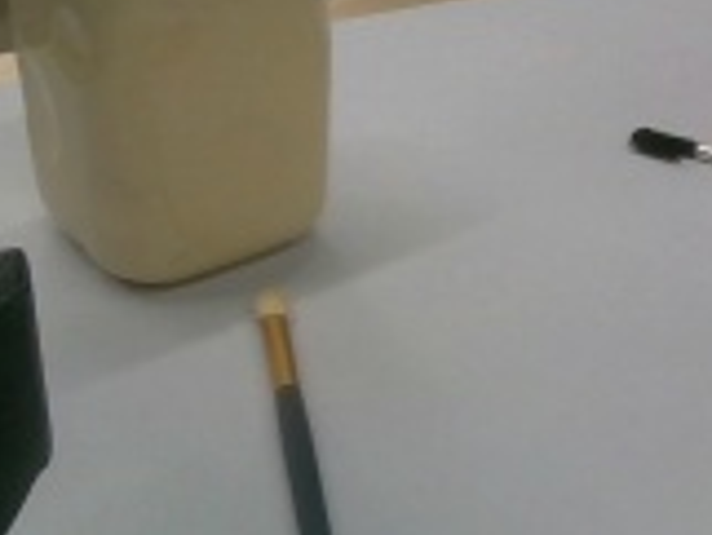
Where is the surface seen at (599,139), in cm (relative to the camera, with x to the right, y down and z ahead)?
(10.8, -5.7, 41.6)

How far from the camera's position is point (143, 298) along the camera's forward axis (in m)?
0.306

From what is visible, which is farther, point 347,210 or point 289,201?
point 347,210

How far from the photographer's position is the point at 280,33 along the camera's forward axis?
0.284 meters

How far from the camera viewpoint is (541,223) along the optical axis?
352 millimetres

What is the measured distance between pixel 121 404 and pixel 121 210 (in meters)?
0.061

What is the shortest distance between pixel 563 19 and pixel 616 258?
0.272 metres

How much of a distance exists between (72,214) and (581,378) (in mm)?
167

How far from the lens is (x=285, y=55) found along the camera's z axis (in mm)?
290

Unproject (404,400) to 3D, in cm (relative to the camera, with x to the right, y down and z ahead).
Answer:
(1.4, 3.6, 26.6)

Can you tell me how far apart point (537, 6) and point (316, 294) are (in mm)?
338

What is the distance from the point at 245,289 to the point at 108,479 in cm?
8.9

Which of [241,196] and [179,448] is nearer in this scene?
[179,448]

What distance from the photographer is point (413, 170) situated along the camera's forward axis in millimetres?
386

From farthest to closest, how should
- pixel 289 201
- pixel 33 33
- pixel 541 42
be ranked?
1. pixel 541 42
2. pixel 289 201
3. pixel 33 33

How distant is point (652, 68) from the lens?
49.2cm

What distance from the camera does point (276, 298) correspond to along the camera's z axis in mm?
299

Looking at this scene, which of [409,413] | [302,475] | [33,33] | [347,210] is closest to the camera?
[302,475]

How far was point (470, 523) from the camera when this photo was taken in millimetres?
229

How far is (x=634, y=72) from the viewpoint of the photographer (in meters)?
0.488

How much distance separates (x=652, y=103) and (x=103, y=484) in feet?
1.067

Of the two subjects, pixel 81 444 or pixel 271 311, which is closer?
pixel 81 444

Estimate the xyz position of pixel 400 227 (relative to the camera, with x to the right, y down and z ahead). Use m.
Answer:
(0.016, -0.015, 0.347)
